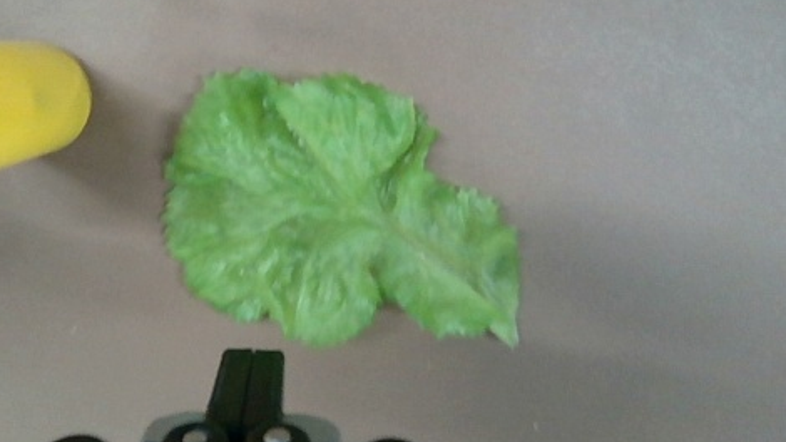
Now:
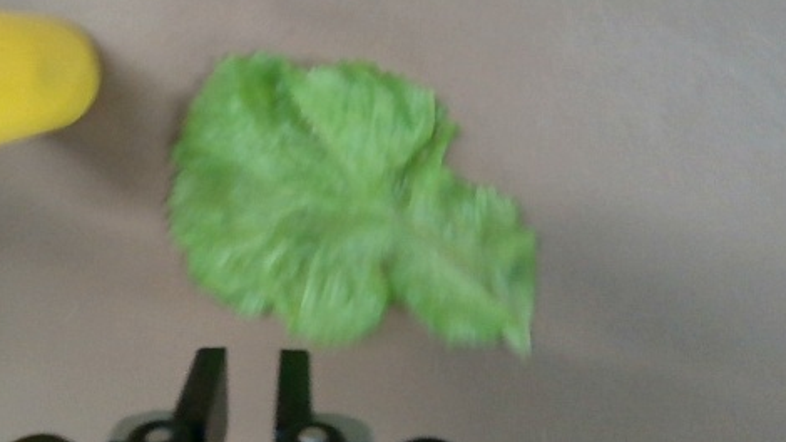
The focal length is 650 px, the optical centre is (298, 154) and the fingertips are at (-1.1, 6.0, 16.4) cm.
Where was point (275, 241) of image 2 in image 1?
[268, 250]
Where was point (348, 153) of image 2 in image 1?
[334, 162]
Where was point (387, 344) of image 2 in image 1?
[380, 342]
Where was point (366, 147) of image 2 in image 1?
[351, 155]
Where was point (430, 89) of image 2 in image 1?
[409, 97]
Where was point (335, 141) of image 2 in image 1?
[321, 151]
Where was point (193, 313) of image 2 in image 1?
[192, 322]
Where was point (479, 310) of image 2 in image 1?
[466, 307]
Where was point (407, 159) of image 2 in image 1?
[390, 165]
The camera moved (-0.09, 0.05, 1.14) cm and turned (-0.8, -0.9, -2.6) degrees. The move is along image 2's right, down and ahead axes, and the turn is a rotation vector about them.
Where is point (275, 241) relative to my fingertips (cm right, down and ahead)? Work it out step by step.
Match in image 1: (268, 250)
Lens distortion: small
Corrected for the turn = (268, 250) rotated by (0.8, 0.9, 2.6) degrees = (274, 239)
Shift in y = 239 - 241 = -2 px, too small to triangulate
Depth ≈ 26.8 cm
Right of the camera = (x - centre x) * depth / focal length = (275 - 298) * 26.8 / 650 = -0.9 cm
Down from the camera = (y - centre y) * depth / focal length = (241 - 154) * 26.8 / 650 = 3.6 cm
From the fingertips = (right, down, depth) - fingertips = (-0.9, 3.6, 26.8) - (-1.1, 6.0, 16.4) = (0.2, -2.4, 10.4) cm
Between the fingers? no
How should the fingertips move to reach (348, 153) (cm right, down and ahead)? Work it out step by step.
Match in image 1: (334, 162)
Lens distortion: small
Corrected for the turn = (334, 162) rotated by (0.8, 0.9, 2.6) degrees = (344, 155)
Shift in x = 344 - 348 = -4 px, too small to triangulate
Depth ≈ 26.1 cm
Right of the camera = (x - centre x) * depth / focal length = (348 - 298) * 26.1 / 650 = 2.0 cm
Down from the camera = (y - centre y) * depth / focal length = (153 - 154) * 26.1 / 650 = 0.0 cm
From the fingertips = (right, down, depth) - fingertips = (2.0, 0.0, 26.1) - (-1.1, 6.0, 16.4) = (3.1, -6.0, 9.7) cm
Between the fingers? no
